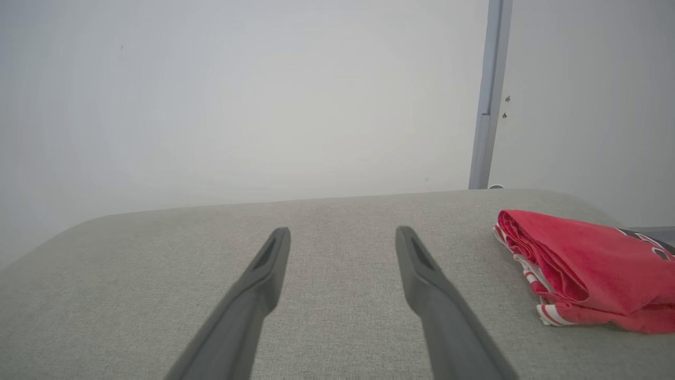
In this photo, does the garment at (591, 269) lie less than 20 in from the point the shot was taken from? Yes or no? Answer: yes
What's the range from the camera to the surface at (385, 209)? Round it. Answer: 17 in
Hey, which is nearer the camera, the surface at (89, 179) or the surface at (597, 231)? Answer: the surface at (597, 231)
